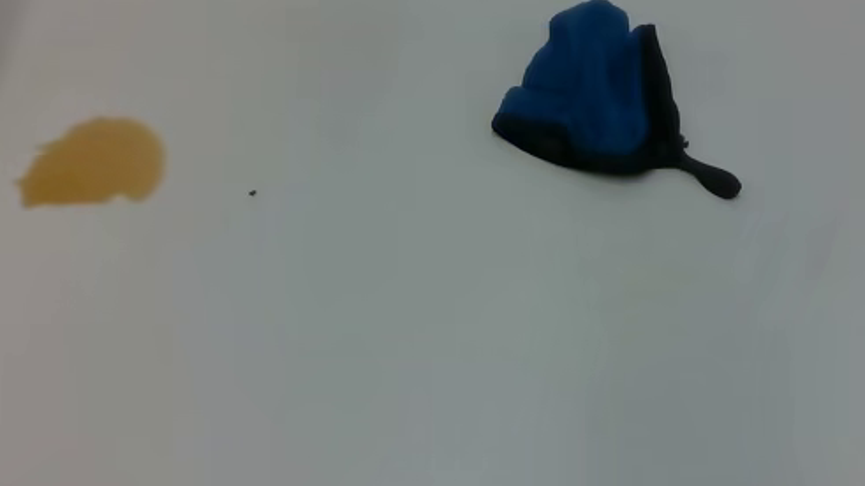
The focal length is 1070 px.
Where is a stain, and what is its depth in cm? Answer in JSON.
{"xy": [96, 164], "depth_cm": 61.0}
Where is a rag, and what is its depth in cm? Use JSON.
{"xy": [591, 92], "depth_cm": 59.9}
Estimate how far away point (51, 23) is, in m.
0.673
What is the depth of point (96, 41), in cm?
66.4
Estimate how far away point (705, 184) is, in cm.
58.8
